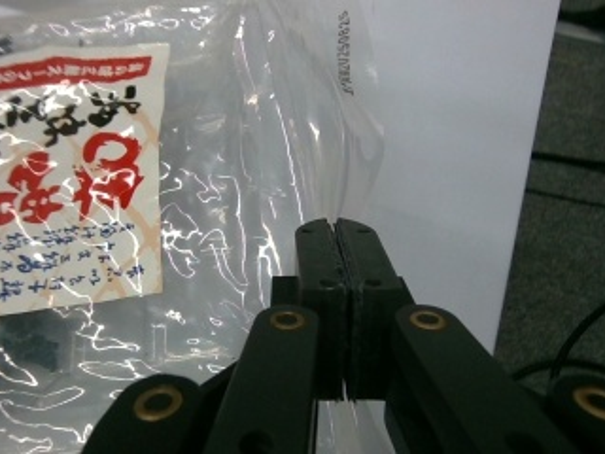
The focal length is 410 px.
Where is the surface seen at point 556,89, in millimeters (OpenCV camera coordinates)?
(607, -328, 983)

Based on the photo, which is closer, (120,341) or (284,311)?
(284,311)

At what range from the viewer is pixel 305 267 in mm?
86

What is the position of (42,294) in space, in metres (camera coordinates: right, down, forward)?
(-0.079, 0.020, 0.123)

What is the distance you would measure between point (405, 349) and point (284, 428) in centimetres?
2.6

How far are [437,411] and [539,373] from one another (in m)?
0.83

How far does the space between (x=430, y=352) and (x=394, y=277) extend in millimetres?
21

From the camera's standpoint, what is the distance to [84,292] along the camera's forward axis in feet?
0.41

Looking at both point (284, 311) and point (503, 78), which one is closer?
point (284, 311)

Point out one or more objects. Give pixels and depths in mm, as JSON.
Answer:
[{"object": "seaweed bag", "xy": [208, 190], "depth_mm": 151}]

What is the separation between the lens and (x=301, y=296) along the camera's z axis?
0.08 meters

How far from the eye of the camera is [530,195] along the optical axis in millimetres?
875

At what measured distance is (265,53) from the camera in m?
0.17

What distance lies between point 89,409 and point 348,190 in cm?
11.0

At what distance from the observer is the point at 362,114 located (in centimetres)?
16.5

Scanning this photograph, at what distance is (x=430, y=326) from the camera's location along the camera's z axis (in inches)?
2.72

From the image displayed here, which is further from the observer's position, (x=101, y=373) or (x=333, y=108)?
(x=333, y=108)

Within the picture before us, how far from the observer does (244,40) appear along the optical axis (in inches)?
6.79
